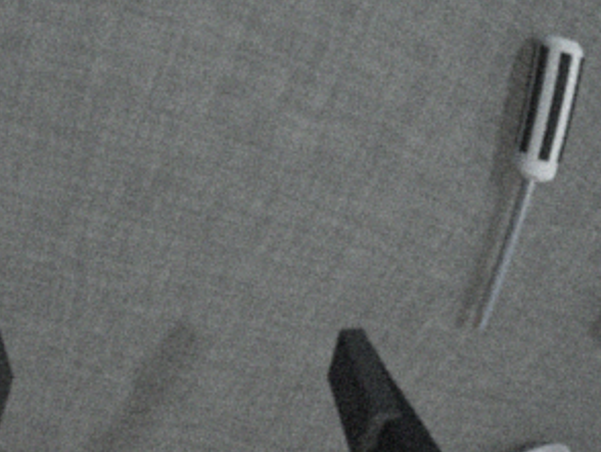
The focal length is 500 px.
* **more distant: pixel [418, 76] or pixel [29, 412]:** pixel [29, 412]
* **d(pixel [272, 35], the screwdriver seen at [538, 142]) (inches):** 4
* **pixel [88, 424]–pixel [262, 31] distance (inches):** 8
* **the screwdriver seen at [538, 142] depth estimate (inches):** 7
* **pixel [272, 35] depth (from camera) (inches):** 7
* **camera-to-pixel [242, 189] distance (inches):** 7
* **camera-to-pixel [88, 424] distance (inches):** 9
